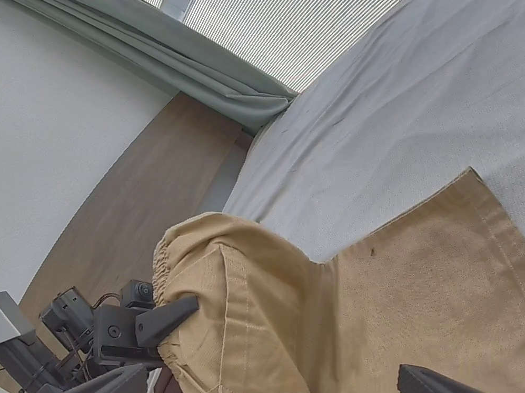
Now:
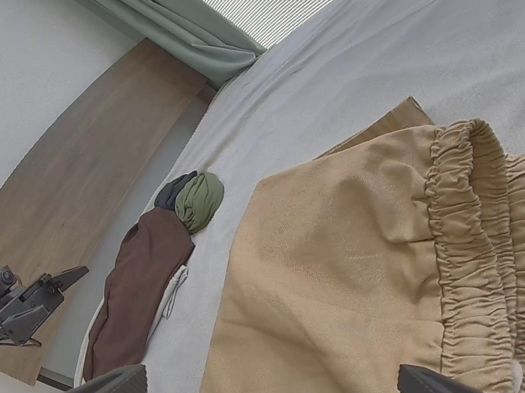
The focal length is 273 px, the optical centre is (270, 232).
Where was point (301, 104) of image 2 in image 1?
[352, 161]
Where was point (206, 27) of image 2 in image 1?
[237, 77]
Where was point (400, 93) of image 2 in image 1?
[456, 158]
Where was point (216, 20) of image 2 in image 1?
[246, 70]
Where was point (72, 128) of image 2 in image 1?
[120, 183]
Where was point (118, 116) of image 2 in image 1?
[162, 169]
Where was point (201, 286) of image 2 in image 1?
hidden
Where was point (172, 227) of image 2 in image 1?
hidden
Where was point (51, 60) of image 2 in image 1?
[93, 118]
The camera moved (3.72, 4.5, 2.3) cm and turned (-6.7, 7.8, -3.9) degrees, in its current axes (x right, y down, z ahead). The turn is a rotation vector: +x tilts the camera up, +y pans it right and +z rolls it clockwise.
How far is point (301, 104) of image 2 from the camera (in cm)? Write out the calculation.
Match in image 1: (352, 161)
Lens distortion: too large to triangulate
Depth ≈ 42.9 cm
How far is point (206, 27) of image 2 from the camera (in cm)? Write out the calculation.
Match in image 1: (237, 77)
Lens distortion: too large to triangulate
Depth ≈ 102.6 cm
